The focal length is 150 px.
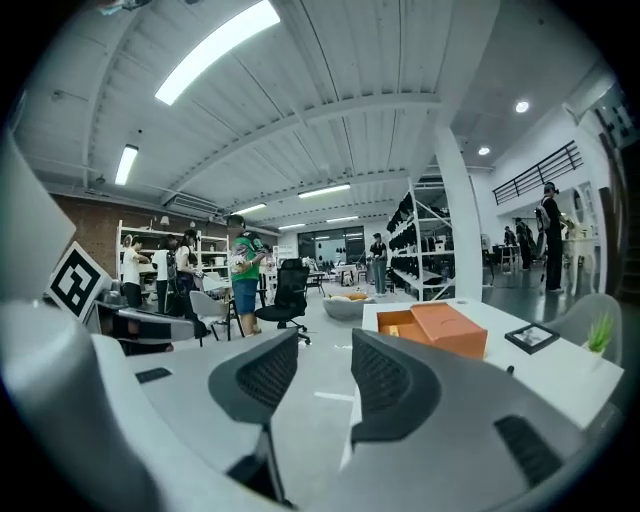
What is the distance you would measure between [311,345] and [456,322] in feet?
5.924

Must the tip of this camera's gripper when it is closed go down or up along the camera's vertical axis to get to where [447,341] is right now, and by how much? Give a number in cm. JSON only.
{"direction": "down", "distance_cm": 13.7}

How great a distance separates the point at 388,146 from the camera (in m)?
2.269

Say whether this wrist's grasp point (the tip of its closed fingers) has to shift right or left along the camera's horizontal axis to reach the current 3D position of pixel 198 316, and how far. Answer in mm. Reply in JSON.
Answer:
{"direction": "left", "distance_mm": 1481}

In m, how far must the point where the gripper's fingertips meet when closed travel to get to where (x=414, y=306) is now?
0.533

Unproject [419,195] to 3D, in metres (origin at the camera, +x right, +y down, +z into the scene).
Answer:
(1.422, -0.892, 1.924)

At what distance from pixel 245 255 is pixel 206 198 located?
353.4 centimetres

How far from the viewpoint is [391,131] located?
74.61 inches

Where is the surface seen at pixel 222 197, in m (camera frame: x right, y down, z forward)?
(-2.891, -1.677, 3.712)

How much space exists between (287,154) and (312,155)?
46.9 cm

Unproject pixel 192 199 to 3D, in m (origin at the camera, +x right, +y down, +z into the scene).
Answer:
(-3.633, -1.568, 3.280)

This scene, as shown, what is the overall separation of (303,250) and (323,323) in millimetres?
3526

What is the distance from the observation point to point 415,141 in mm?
2048

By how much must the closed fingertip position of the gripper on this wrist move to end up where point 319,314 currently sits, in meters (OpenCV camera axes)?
(-0.065, 1.095, 2.729)

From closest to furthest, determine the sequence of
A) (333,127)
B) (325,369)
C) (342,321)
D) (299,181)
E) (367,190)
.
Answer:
(325,369), (333,127), (342,321), (299,181), (367,190)

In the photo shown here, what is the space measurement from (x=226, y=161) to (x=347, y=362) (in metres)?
3.705

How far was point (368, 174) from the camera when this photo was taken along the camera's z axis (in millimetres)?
3267

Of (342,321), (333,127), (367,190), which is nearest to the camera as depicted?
(333,127)

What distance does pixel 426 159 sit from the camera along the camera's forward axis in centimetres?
214.2

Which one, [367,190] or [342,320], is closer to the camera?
[342,320]

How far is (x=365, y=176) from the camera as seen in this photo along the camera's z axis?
328.9cm

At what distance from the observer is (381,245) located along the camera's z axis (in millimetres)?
3616

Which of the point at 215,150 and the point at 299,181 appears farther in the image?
the point at 299,181

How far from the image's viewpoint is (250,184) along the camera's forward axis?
3338 millimetres

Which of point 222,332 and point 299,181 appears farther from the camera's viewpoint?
point 299,181

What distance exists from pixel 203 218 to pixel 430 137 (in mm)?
6393

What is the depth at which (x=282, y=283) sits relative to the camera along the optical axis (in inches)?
85.95
